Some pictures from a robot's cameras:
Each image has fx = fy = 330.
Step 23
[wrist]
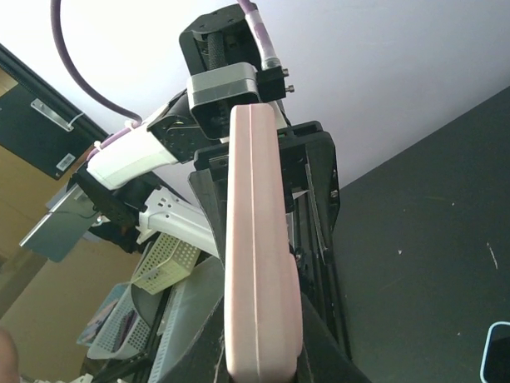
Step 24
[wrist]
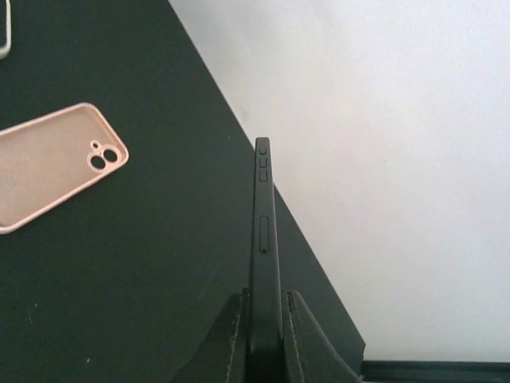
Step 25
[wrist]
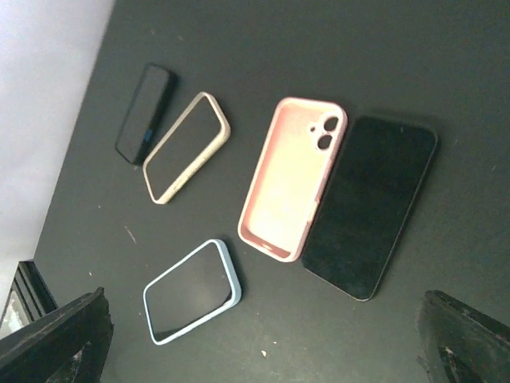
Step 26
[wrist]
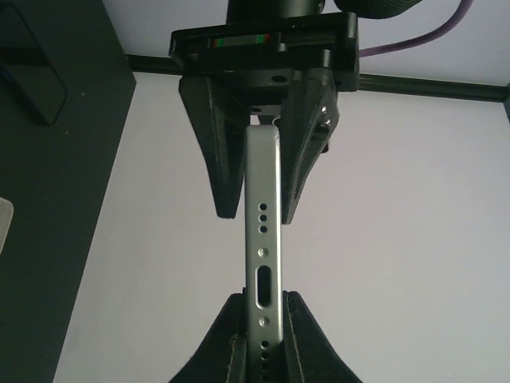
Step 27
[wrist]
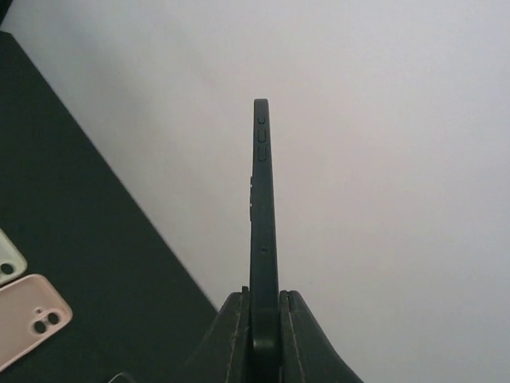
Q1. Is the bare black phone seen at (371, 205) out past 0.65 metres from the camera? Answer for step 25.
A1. Nope

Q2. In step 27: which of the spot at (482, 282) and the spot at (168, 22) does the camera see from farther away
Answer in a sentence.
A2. My answer is the spot at (168, 22).

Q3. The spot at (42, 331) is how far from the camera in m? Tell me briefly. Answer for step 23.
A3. Roughly 2.666 metres.

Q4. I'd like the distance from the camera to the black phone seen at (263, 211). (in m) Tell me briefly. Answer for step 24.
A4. Approximately 0.110 metres.

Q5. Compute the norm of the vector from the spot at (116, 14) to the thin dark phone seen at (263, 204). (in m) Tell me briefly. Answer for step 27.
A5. approx 0.614 metres

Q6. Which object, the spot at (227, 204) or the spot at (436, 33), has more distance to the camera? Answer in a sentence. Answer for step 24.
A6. The spot at (227, 204) is deeper.

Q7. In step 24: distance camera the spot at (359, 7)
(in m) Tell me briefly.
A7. Roughly 0.407 metres from the viewpoint.

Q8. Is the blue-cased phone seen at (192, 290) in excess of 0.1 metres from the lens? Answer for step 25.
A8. Yep

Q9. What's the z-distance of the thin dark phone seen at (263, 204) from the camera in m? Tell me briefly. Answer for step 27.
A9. About 0.114 metres from the camera.

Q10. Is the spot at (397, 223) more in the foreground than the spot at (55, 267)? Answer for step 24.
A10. Nope

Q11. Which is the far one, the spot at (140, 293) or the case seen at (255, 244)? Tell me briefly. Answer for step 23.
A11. The spot at (140, 293), I'd say.

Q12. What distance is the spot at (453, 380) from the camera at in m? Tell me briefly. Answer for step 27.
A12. 0.470 metres, roughly.

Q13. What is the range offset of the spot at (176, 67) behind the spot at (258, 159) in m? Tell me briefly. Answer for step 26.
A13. Just about 0.737 metres.

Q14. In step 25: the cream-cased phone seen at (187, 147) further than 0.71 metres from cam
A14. Nope

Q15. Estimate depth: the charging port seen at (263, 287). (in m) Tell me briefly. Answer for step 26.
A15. Roughly 0.070 metres.

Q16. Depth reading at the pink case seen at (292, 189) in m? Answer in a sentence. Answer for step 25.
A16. The depth is 0.315 metres.

